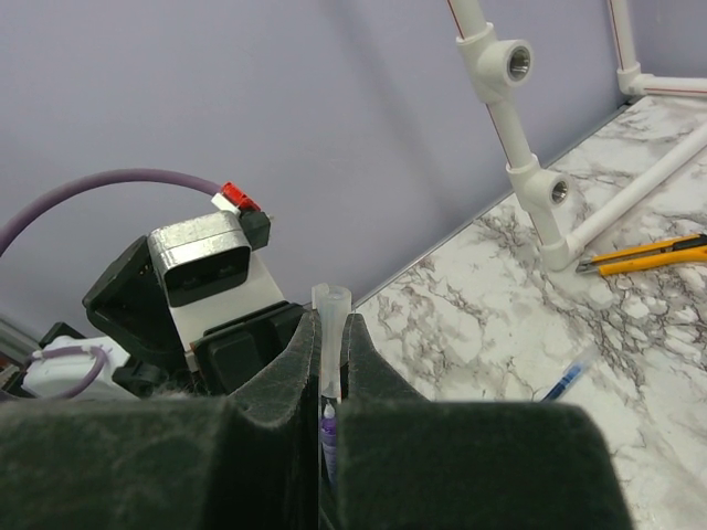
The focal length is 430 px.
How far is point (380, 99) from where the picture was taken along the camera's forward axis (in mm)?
619

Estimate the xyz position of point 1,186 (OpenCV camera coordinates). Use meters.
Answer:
(-0.423, -0.098, 0.509)

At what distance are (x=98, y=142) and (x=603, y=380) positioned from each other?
636 mm

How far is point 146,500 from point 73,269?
2.195 ft

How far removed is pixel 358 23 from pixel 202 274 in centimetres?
48.8

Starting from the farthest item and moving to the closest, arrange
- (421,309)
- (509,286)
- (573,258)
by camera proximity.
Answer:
1. (421,309)
2. (509,286)
3. (573,258)

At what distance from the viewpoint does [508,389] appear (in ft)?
1.61

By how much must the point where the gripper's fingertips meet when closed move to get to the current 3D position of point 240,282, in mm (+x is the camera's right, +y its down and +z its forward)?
(-55, -12, 77)

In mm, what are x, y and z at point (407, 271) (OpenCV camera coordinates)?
(83, 5, 718)

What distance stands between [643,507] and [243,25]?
0.64m

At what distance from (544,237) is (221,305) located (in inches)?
16.95

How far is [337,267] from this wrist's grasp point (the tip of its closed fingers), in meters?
0.58

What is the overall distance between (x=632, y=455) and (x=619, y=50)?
649 millimetres

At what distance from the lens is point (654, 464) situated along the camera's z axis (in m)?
0.38

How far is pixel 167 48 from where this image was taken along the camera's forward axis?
19.66 inches

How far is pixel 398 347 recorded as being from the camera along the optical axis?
617mm

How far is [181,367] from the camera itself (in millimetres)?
311

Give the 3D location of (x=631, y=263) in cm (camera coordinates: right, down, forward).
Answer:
(32.2, -0.6, 50.3)

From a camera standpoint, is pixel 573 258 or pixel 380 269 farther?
pixel 380 269

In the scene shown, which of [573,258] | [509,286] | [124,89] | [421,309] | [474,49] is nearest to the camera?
[474,49]

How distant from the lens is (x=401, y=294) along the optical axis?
0.69 metres

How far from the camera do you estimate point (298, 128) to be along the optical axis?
0.60 metres

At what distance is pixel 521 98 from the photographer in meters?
0.70

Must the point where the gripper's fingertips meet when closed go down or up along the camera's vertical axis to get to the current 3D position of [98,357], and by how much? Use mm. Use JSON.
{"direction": "down", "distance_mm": 59}

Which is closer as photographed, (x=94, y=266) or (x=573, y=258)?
(x=573, y=258)

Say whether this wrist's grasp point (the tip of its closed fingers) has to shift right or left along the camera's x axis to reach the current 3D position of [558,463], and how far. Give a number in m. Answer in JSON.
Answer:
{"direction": "right", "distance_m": 0.020}
